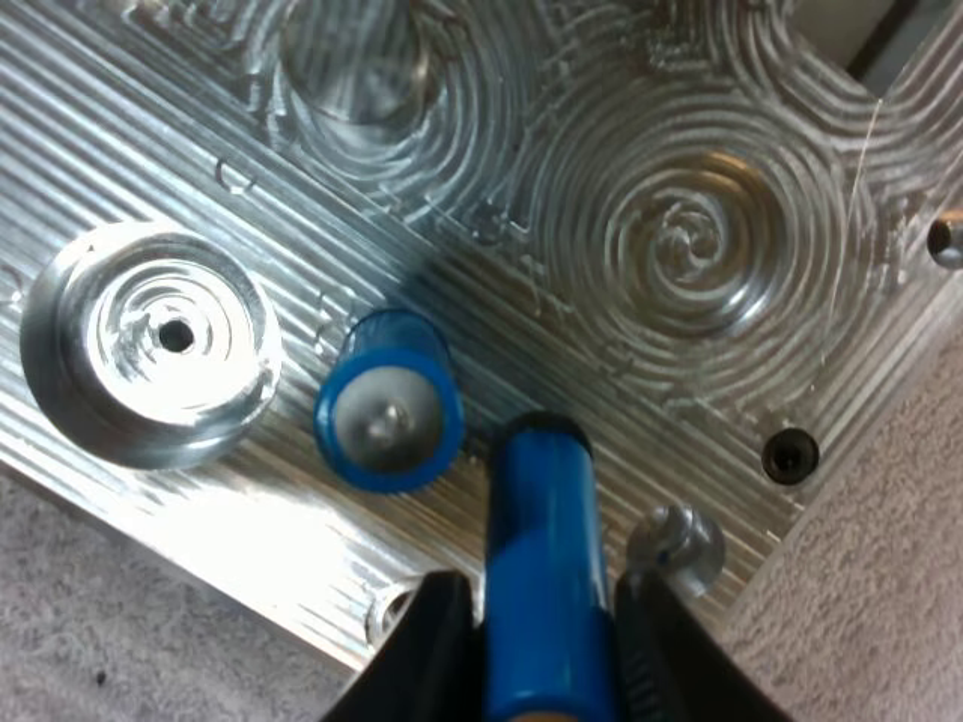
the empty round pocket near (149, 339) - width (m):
0.040
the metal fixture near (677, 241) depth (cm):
15.5
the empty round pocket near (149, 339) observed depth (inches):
5.9
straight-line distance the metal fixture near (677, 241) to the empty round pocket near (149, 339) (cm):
8.9
